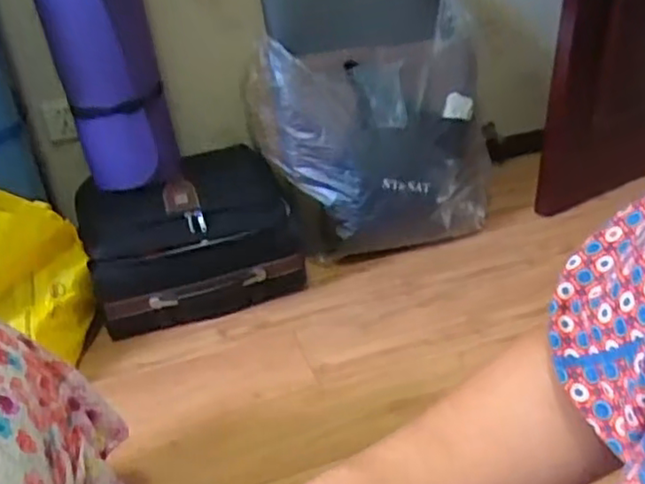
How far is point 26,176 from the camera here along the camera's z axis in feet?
4.403

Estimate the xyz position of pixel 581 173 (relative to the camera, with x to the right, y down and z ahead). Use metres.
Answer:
(0.652, -0.173, 1.645)

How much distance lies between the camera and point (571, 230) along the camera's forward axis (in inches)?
62.15

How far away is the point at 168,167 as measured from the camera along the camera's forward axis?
140.7cm

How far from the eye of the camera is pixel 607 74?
143.8 cm

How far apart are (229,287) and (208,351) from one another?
0.139 metres

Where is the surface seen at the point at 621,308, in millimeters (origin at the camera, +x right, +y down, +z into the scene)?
(150, 33, 328)

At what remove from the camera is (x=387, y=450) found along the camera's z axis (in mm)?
358

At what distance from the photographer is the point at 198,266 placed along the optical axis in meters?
1.340

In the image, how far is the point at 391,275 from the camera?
4.903 ft

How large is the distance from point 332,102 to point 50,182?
78.6cm

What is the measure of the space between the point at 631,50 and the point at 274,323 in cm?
98.9

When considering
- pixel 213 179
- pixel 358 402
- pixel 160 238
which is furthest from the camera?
pixel 213 179

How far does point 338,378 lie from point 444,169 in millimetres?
569

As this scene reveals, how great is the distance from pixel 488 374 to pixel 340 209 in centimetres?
115.9

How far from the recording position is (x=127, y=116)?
1.296 meters

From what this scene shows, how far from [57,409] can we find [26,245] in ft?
2.037

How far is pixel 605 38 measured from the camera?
4.453 feet

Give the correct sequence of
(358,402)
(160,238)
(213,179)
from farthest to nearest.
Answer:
(213,179)
(160,238)
(358,402)

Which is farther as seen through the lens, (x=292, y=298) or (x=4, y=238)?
(x=292, y=298)

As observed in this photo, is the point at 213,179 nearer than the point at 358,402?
No

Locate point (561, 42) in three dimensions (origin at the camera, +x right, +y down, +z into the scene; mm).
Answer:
(487, -407, 1333)

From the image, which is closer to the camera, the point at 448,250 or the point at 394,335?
the point at 394,335
